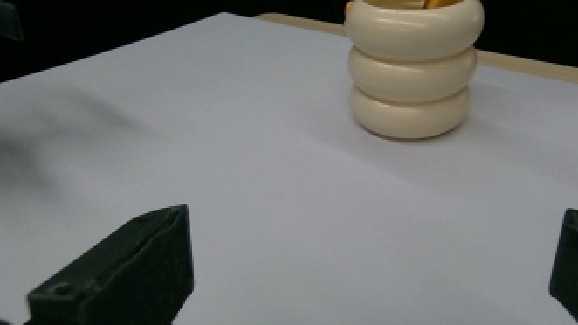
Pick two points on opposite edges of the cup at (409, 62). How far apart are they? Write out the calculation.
Physical size ≈ 9.5 cm
Edges: (348, 62), (475, 62)
Apparent size = 475 - 348 = 127 px
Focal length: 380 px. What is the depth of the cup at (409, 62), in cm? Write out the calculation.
Distance = focal length * physical size / apparent size = 380 * 9.5 / 127 = 28.4 cm
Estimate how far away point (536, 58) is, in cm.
134.1
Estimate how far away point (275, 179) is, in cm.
27.9
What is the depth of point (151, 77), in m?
0.451
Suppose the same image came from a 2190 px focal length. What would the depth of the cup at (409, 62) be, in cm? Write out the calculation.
Distance = focal length * physical size / apparent size = 2190 * 9.5 / 127 = 163.8 cm
